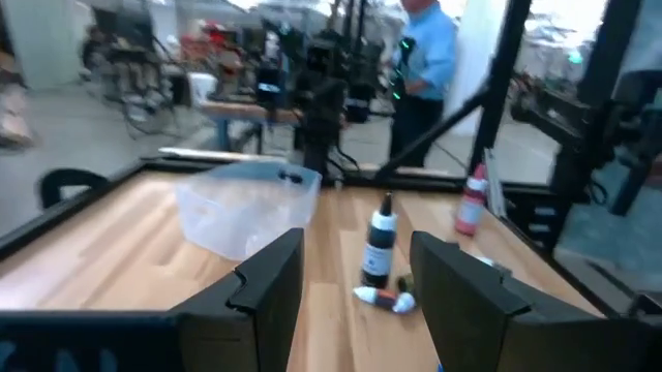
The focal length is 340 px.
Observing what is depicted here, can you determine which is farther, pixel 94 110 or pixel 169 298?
pixel 94 110

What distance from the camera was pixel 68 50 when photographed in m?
4.82

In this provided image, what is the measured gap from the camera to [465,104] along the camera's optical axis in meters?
0.71

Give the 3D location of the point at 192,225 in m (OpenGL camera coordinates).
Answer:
(-0.193, -0.051, -0.461)

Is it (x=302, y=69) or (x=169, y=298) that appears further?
(x=302, y=69)

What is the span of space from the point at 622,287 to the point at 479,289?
2.79m

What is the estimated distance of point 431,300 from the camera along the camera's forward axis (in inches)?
3.48

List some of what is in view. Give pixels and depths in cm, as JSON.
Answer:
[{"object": "bottles", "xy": [382, 246], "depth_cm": 39.4}]

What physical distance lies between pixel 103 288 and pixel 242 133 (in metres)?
1.81

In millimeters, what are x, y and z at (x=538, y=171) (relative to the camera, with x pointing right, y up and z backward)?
(2075, 180, -3364)

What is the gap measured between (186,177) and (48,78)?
18.686 ft

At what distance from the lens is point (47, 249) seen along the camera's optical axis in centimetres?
42.8

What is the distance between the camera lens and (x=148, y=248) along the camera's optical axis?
0.45 metres

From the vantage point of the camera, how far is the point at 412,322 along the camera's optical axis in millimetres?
368

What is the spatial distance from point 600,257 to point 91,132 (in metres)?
5.01

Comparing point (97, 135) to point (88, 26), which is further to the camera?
point (88, 26)

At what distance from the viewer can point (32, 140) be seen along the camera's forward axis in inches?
132.20

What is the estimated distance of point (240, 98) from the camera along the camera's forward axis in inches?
77.61
